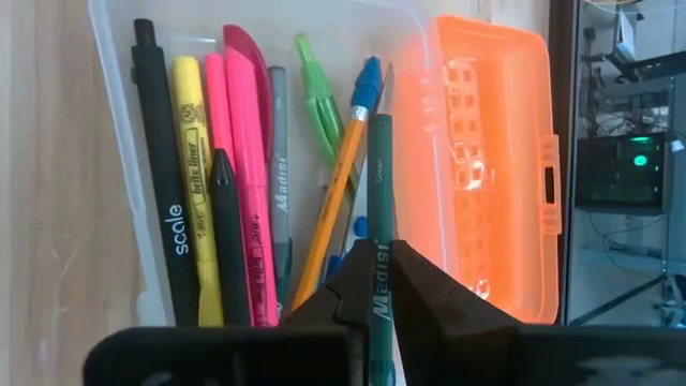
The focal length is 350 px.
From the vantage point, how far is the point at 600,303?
267.8 cm

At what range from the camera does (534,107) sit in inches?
10.14

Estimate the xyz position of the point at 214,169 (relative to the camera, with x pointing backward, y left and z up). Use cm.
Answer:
(-12.5, 4.6, 0.9)

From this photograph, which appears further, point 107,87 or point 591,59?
point 591,59

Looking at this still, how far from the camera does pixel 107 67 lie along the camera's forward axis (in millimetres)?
119

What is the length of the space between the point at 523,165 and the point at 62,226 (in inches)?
10.94

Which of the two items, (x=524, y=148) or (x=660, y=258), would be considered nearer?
(x=524, y=148)

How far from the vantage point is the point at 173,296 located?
0.408 feet

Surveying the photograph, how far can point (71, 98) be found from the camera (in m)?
0.115

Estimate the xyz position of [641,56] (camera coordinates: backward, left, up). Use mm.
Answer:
(-2596, -2230, 1049)

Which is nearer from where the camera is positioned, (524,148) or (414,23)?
(414,23)

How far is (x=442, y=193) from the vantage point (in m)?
0.175

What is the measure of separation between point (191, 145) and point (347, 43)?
0.296ft

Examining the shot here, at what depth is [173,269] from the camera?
0.123 metres

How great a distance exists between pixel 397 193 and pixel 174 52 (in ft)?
0.389

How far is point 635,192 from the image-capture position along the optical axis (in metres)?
2.083

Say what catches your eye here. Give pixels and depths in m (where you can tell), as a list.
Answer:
- green pen (379, 182): 0.102 m
- clear box (146, 249)

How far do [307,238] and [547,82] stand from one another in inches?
8.49
